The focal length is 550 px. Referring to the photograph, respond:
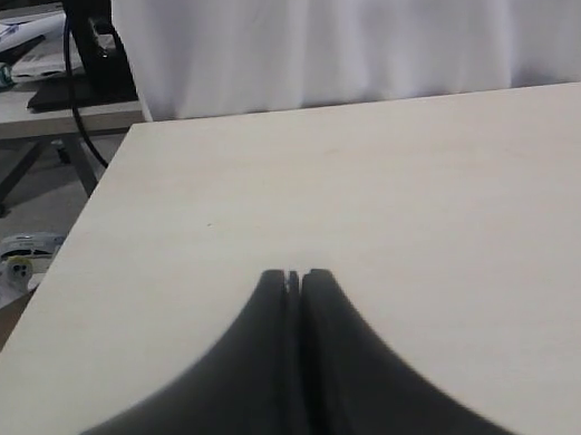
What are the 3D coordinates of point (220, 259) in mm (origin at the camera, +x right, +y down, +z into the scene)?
(-58, 34, 456)

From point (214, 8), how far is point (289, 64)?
0.351 ft

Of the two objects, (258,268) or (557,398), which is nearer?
(557,398)

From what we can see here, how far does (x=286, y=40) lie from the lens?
64.2 cm

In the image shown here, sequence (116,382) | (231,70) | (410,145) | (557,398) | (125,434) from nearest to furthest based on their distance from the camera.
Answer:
(125,434)
(557,398)
(116,382)
(410,145)
(231,70)

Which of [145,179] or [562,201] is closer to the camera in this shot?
[562,201]

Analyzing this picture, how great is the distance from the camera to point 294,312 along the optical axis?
99mm

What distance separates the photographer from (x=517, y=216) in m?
0.456

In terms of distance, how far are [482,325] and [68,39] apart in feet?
2.212

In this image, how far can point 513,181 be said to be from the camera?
1.642 feet

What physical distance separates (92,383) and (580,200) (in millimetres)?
406

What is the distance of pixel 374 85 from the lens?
0.677 metres

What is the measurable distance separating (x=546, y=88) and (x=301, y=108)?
300 mm

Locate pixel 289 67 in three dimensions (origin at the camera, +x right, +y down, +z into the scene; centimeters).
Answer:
(-0.1, -18.3, 66.0)

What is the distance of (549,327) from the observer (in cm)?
35.8

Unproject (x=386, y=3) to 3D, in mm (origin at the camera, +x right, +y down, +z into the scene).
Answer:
(110, -244, 616)

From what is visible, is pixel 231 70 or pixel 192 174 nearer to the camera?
pixel 192 174

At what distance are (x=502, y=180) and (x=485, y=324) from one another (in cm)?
18.5

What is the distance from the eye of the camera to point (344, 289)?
0.410 metres

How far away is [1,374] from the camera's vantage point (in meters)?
0.383

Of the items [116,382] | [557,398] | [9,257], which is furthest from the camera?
[9,257]

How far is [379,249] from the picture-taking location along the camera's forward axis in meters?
0.442

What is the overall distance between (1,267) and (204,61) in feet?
3.045
